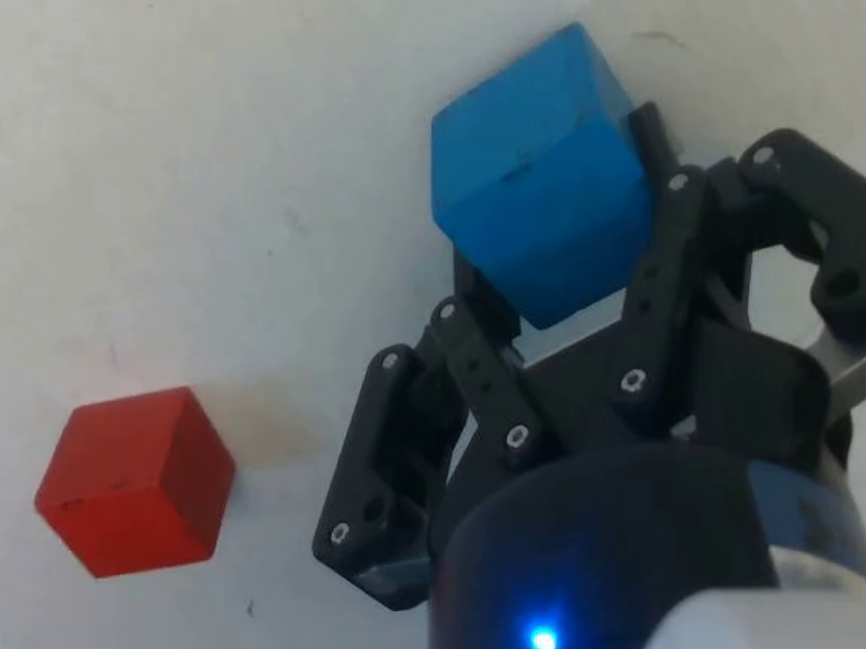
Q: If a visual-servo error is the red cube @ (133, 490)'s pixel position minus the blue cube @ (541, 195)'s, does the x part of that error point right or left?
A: left
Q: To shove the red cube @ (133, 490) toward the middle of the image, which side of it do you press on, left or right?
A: left
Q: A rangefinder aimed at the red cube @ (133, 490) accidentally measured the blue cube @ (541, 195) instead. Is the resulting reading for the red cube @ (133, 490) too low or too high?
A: too low
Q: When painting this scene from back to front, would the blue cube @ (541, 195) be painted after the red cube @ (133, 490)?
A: yes
